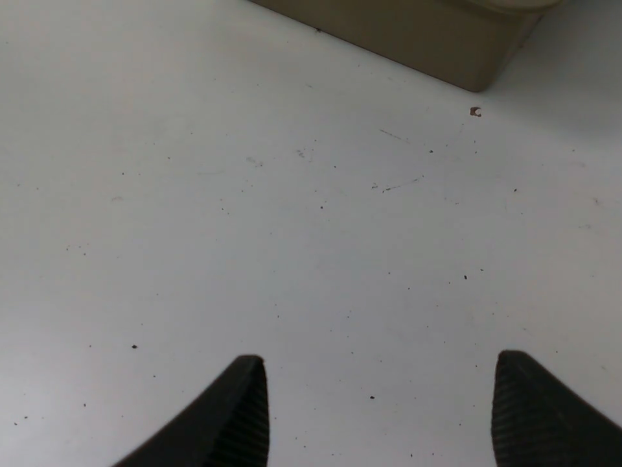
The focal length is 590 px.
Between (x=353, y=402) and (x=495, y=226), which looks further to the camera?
(x=495, y=226)

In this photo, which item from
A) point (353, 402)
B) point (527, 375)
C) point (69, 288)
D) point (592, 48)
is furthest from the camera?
point (592, 48)

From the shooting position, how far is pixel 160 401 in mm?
284

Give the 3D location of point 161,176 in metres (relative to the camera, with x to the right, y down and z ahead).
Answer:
(-0.091, -0.035, 0.370)

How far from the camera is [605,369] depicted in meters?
0.290

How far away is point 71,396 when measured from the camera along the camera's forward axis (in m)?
0.287

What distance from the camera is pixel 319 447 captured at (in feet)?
0.885

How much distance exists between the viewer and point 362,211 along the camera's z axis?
35.3 centimetres

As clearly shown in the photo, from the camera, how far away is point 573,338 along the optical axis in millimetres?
300

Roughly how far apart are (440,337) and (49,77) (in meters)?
0.319

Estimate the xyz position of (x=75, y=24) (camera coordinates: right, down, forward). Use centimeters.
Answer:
(-17.5, -15.6, 46.1)

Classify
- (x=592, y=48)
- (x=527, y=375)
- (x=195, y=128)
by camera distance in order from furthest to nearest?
(x=592, y=48), (x=195, y=128), (x=527, y=375)

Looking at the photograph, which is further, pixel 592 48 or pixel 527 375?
pixel 592 48

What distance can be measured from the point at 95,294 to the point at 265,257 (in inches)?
3.53

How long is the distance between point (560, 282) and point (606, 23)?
26.9 cm

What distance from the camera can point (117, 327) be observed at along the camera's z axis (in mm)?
308

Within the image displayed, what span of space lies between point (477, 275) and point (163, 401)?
0.177 m

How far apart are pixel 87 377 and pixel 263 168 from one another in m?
0.157

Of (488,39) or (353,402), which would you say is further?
(488,39)

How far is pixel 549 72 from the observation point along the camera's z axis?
1.408 feet

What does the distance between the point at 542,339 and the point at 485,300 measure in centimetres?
3.6

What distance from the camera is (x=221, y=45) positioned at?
0.447 metres

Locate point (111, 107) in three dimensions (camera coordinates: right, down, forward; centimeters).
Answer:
(-13.1, -8.4, 40.7)
